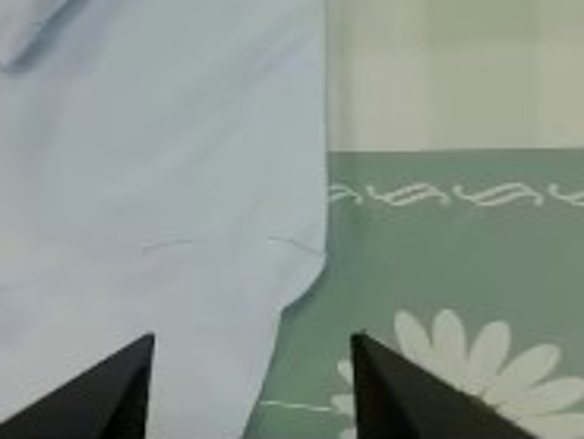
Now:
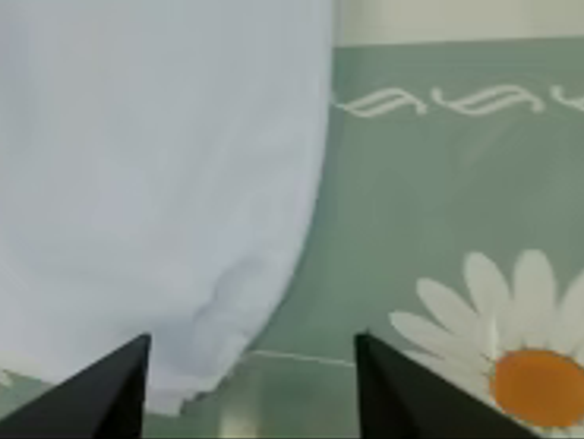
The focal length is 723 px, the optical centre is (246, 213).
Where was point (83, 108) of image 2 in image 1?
[91, 191]
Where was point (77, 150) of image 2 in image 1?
[83, 225]
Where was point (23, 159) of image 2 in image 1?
[38, 232]
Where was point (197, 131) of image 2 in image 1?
[182, 210]
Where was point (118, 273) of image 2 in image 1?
[112, 331]
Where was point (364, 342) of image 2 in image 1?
on the gripper
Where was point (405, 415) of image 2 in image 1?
on the gripper
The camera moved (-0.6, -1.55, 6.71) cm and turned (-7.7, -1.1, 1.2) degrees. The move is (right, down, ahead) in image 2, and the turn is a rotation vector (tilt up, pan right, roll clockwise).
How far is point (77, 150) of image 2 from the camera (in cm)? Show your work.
In image 1: (83, 225)
Lens distortion: small
With the camera's turn undone = (83, 225) rotated by (7.7, 1.1, -1.2) degrees = (96, 131)
Disparity in x = 96 - 77 = 19 px
Pixels from centre = 96 - 246 = -150 px
Depth = (focal length × move right - pixels from centre × move ahead) / disparity = (723 × (-0.6) - (-150) × 6.71) / 19 = (-433.8 - (-1006.5)) / 19 = 572.7 / 19 = 30.1 cm
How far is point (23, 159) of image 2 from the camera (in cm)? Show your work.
In image 1: (38, 232)
Lens distortion: small
With the camera's turn undone = (38, 232) rotated by (7.7, 1.1, -1.2) degrees = (51, 139)
Disparity in x = 51 - 23 = 28 px
Pixels from centre = 51 - 246 = -195 px
Depth = (focal length × move right - pixels from centre × move ahead) / disparity = (723 × (-0.6) - (-195) × 6.71) / 28 = (-433.8 - (-1308.45)) / 28 = 874.65 / 28 = 31.2 cm
